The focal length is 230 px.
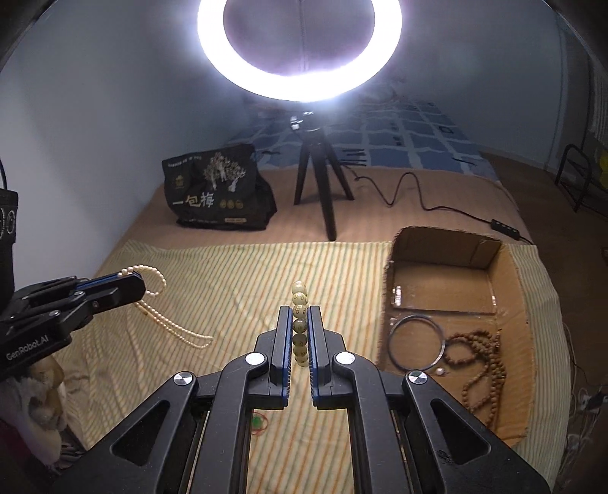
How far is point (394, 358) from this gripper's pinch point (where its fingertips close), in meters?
0.165

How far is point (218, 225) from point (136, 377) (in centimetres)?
32.8

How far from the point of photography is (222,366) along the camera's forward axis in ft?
0.848

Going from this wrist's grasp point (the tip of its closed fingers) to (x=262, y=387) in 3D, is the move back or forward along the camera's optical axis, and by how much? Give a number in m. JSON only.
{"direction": "back", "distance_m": 0.061}

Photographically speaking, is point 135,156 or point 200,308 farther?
point 135,156

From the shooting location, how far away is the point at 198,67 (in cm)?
65.3

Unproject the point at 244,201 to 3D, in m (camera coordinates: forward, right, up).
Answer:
(0.396, -0.096, 0.089)

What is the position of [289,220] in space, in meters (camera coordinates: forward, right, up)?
(0.432, -0.018, 0.059)

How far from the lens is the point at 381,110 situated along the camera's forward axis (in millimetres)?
890

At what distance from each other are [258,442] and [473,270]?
0.358m

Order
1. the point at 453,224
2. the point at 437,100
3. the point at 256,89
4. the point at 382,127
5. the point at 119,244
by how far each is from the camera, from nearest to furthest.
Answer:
1. the point at 256,89
2. the point at 453,224
3. the point at 119,244
4. the point at 382,127
5. the point at 437,100

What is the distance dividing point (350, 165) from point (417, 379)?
0.573 meters

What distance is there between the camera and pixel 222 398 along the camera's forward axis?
5.7 centimetres

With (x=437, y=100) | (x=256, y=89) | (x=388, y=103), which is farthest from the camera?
(x=437, y=100)

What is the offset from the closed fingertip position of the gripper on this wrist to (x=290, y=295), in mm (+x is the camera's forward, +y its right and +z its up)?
(186, -13, -22)

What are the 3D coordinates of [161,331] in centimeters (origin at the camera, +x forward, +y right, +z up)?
(30.4, -21.4, -12.3)

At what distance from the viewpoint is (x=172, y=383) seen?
0.060 meters

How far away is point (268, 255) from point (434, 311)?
259 millimetres

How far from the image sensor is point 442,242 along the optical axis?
0.271m

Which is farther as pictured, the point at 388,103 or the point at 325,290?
the point at 388,103

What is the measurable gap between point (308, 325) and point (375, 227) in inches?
12.22

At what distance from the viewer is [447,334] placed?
22.8cm

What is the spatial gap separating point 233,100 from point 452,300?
1.155 meters

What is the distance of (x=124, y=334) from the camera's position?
30.5 centimetres

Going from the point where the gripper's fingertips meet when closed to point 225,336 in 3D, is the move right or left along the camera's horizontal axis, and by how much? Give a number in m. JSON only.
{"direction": "left", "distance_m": 0.100}

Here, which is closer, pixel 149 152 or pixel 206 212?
pixel 206 212

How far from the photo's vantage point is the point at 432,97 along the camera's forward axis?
1.070 m
